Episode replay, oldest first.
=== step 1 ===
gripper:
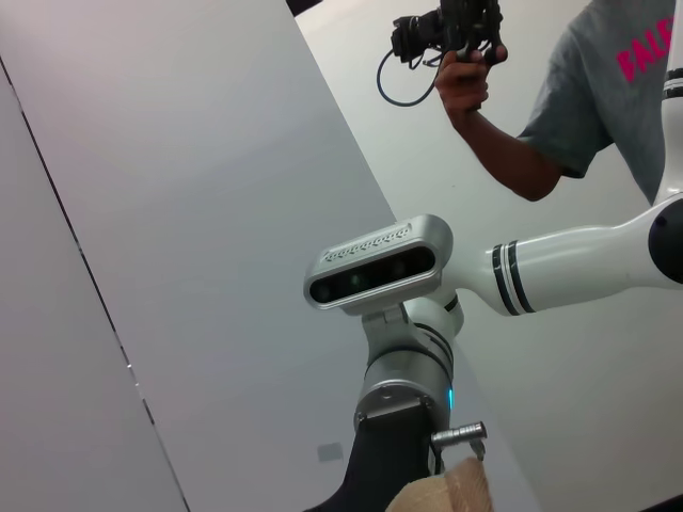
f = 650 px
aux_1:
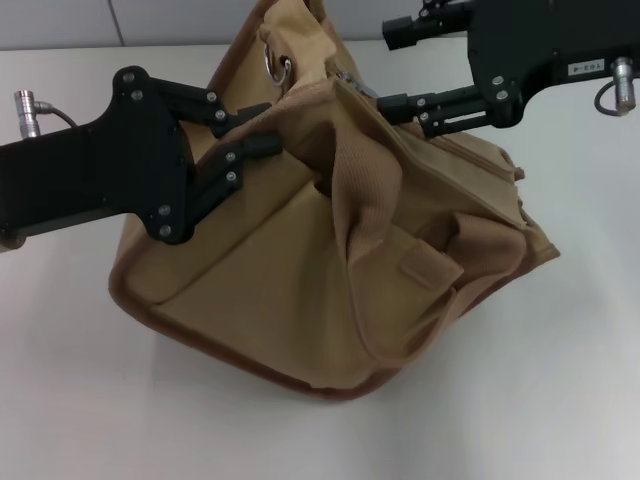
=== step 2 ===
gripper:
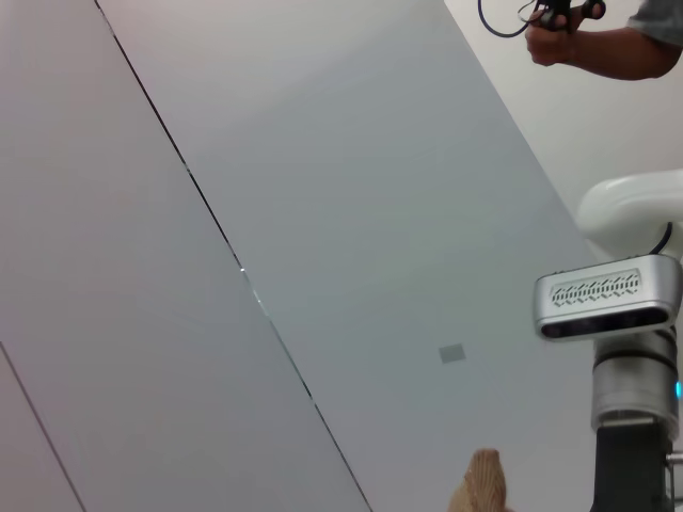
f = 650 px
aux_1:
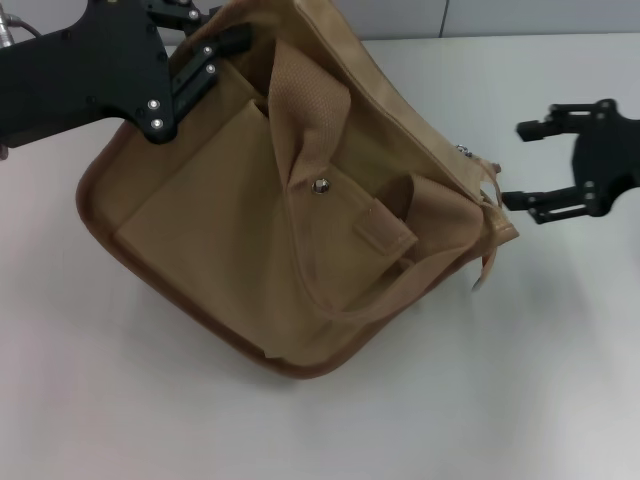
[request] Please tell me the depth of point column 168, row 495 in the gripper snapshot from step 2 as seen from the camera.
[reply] Somewhere near 0.616 m.
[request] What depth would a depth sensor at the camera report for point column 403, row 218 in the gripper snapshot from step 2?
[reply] About 0.851 m from the camera.
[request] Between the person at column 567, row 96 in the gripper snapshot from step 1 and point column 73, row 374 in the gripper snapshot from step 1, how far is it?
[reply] 0.781 m
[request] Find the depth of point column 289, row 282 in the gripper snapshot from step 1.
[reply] Looks like 0.870 m.
